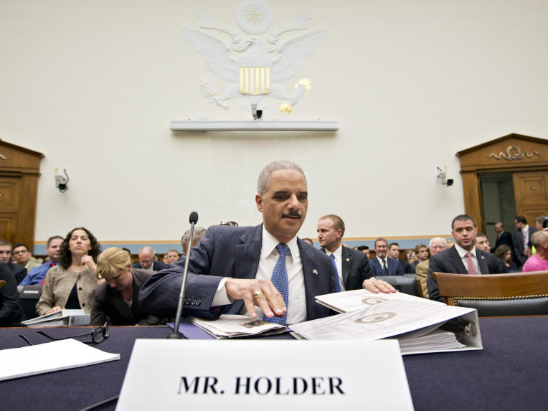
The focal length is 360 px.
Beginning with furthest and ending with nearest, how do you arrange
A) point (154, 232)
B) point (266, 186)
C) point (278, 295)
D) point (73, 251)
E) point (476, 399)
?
point (154, 232) → point (73, 251) → point (266, 186) → point (278, 295) → point (476, 399)

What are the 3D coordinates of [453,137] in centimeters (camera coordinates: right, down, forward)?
(358, -136, 715)

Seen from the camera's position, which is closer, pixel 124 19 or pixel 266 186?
pixel 266 186

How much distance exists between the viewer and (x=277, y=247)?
1404 millimetres

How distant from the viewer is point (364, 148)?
23.7 feet

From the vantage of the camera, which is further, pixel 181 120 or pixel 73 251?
pixel 181 120

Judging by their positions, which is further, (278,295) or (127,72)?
(127,72)

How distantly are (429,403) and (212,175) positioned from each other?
22.4 feet

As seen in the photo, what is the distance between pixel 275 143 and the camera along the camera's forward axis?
23.7 ft

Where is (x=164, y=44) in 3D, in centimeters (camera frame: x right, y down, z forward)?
(-223, -329, 741)

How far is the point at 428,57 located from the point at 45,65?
25.3 ft

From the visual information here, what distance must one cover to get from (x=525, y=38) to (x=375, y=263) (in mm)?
5823

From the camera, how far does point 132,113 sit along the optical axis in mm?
7171

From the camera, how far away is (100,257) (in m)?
2.25

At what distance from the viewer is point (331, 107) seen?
7316 mm

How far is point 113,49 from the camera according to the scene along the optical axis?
732cm

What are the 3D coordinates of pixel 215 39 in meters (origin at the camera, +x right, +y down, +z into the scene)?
(-1.20, -3.41, 7.44)

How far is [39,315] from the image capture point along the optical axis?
2.67 metres

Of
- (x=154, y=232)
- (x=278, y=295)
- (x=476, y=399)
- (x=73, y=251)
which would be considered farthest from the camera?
(x=154, y=232)

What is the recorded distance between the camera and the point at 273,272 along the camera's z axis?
1.34 m

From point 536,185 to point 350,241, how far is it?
372 centimetres

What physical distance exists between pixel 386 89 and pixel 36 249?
7394 millimetres

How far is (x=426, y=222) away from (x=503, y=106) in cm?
286
